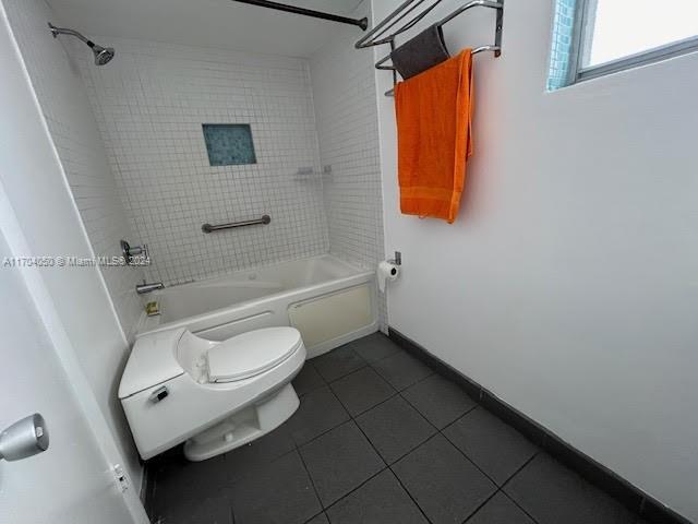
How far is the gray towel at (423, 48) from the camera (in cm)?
113.3
